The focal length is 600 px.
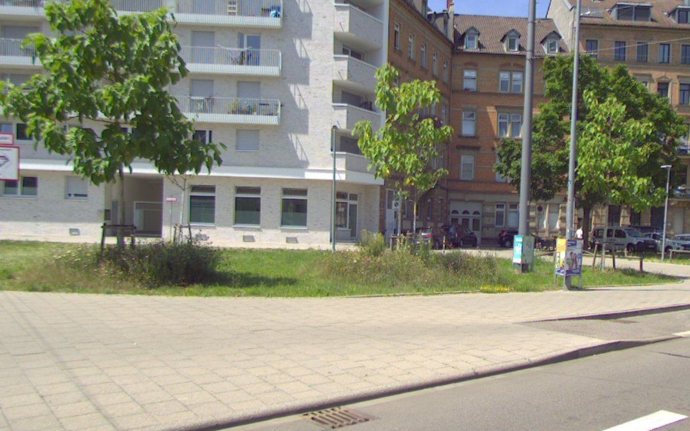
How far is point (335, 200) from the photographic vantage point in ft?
123

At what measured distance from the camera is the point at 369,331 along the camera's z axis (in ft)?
26.9

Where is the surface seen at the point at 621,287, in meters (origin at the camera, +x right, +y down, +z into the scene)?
(7.42, 1.85, 15.53)

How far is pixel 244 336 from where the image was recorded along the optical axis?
754 centimetres

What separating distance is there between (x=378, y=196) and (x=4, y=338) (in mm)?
32828

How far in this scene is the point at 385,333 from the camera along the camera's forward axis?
7978 mm

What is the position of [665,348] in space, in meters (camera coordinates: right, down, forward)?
(4.53, 1.80, 8.10)

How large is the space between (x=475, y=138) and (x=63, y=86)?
42188 millimetres

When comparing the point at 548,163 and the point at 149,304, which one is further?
the point at 548,163

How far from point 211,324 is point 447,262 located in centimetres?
802

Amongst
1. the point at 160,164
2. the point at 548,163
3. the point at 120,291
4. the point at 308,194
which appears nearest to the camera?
the point at 120,291

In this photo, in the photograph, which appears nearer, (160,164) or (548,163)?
(160,164)

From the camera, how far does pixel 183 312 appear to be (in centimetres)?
904

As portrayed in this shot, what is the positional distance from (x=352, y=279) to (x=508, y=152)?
2579cm

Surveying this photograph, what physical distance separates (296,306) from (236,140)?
27.9 m

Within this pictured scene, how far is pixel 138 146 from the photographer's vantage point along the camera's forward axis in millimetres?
13029

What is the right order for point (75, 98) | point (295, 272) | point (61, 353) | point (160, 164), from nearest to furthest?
point (61, 353), point (75, 98), point (160, 164), point (295, 272)

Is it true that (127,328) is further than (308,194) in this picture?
No

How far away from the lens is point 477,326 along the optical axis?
8.90m

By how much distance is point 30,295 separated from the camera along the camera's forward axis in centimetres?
999

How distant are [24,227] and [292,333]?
35081 mm

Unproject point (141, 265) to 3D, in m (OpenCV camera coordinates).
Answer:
(-3.94, 0.95, 12.14)

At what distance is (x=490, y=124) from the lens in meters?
50.7
